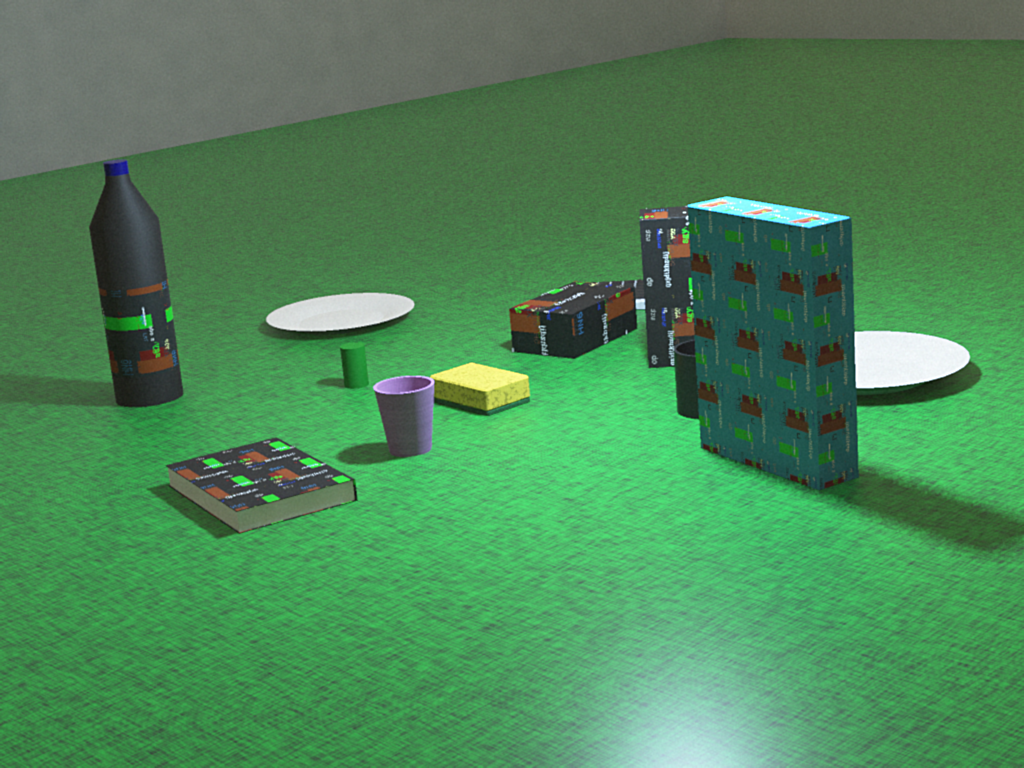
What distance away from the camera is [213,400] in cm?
223.1

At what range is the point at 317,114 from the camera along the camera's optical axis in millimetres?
4929

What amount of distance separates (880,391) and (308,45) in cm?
318.1

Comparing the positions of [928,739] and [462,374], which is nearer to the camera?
[928,739]

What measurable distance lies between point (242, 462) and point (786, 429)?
591 millimetres

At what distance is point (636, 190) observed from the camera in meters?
3.420

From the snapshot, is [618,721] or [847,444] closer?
[618,721]

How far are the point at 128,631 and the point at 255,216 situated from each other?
2.040 m

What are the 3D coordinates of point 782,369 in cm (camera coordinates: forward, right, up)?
(174.1, 27.2, 1.5)

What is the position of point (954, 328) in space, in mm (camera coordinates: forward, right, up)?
(2267, 578, 73)

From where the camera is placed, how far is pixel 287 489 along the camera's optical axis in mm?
1797

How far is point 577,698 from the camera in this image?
1343mm

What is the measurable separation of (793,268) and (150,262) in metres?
0.885

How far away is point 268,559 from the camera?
167.9 centimetres

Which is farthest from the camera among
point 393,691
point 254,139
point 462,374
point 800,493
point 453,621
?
point 254,139

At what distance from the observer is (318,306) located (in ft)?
8.664

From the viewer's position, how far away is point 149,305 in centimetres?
219.8
